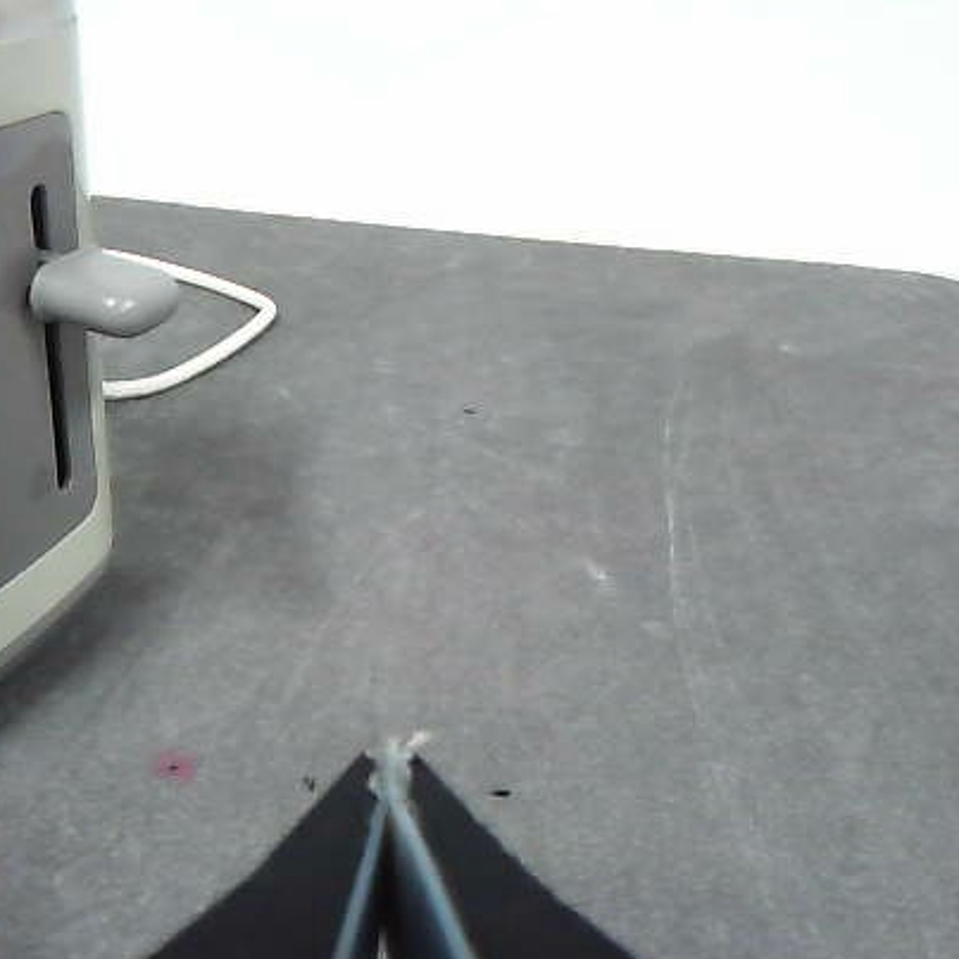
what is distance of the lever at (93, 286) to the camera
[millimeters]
251 mm.
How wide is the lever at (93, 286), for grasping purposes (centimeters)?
3.2 cm.
